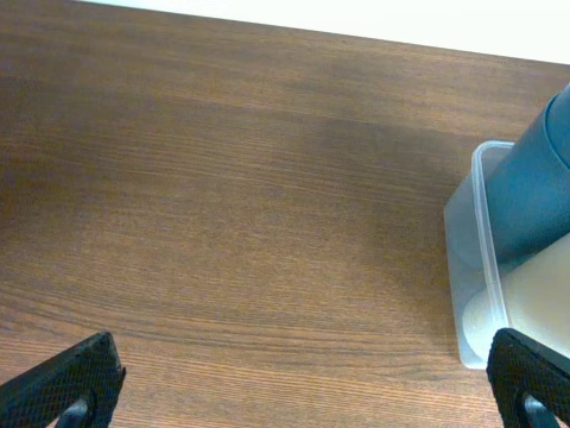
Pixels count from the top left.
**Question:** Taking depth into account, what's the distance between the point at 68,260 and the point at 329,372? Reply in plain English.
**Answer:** Close to 258 mm.

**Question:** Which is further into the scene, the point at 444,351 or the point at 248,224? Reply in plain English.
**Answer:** The point at 248,224 is the farther one.

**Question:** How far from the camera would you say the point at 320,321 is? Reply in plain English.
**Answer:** Maybe 346 mm.

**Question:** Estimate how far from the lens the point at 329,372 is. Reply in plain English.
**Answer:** Looks like 327 mm.

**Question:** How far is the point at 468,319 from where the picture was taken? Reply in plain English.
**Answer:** It's 322 mm away.

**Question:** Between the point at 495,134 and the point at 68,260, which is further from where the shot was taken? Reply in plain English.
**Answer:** Looks like the point at 495,134.

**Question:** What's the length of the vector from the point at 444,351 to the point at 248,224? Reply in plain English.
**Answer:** About 217 mm, straight-line.

